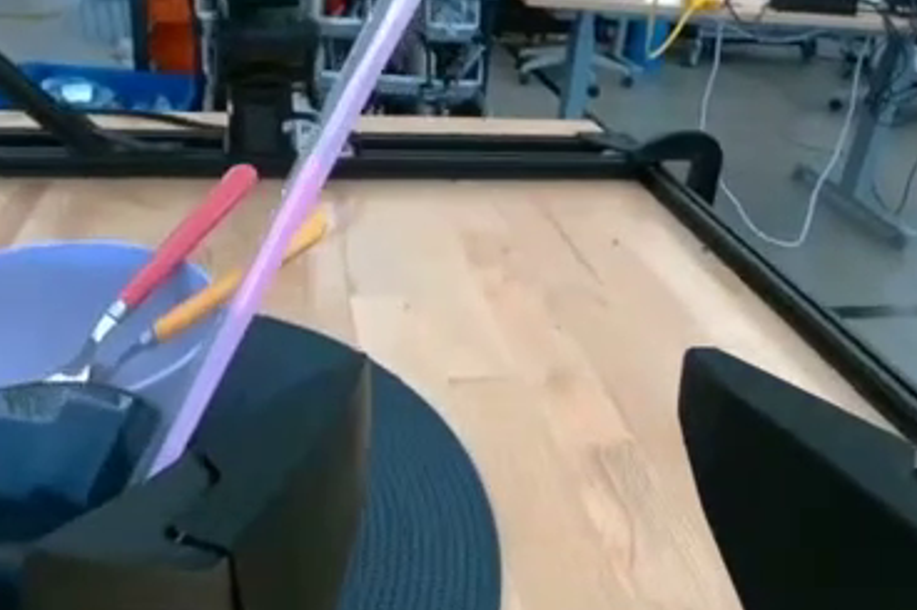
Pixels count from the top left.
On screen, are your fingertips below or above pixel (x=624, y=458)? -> above
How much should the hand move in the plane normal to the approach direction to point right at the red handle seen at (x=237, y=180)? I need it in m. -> left: 0.120 metres and down: 0.063 metres
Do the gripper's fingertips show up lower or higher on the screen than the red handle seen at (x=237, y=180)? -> lower
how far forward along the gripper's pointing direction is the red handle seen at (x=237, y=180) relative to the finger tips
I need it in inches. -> 12.4 inches
